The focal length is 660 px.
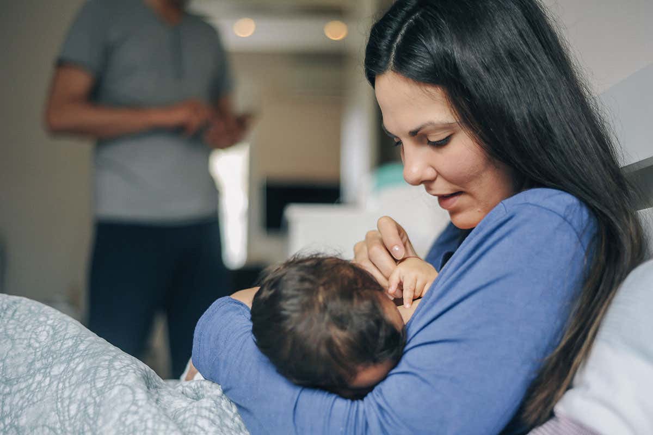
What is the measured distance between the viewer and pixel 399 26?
35.8 inches

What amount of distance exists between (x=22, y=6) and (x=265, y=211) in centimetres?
387

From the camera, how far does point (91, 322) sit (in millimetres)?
1629

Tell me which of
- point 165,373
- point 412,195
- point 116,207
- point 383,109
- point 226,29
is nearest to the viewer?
point 383,109

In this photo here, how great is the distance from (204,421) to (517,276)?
365 millimetres

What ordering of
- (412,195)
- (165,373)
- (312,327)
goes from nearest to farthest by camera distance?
(312,327), (412,195), (165,373)

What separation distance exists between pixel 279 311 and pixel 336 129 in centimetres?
696

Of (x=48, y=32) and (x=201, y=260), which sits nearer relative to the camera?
(x=201, y=260)

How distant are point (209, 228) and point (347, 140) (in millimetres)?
5344

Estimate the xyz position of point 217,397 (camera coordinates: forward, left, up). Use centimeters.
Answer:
(76, 13, -21)

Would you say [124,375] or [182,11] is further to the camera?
[182,11]

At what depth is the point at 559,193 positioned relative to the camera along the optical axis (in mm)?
739

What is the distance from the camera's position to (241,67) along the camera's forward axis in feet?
24.9

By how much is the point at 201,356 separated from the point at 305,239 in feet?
6.02

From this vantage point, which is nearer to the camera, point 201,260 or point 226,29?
point 201,260

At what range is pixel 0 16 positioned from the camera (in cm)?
318

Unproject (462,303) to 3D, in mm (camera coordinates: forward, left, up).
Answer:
(681, -141, -89)

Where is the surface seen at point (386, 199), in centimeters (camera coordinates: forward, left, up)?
(247, -23, 7)

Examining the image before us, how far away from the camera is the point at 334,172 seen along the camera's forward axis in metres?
7.52

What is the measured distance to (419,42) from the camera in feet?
2.79

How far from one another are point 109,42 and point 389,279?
117cm

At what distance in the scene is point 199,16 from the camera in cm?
199

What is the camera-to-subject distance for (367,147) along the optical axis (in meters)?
5.05
